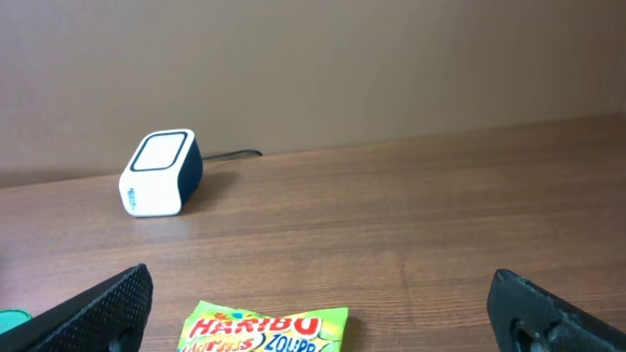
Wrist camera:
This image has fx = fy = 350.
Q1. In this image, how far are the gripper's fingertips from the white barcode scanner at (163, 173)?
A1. 0.443 metres.

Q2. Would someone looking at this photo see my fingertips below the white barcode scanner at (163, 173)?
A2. Yes.

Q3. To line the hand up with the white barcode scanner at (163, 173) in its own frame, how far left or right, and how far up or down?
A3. Left by 0.218 metres / down by 0.150 metres.

